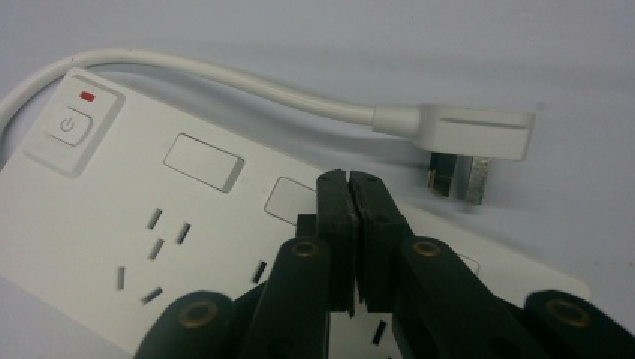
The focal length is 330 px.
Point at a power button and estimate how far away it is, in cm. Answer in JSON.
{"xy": [69, 123], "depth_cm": 12.9}
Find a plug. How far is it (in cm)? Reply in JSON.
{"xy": [456, 130], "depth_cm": 10.6}
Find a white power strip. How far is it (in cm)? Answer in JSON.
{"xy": [153, 204], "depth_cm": 12.0}
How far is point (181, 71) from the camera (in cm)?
14.6
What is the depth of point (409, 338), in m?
0.066
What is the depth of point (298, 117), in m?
0.149
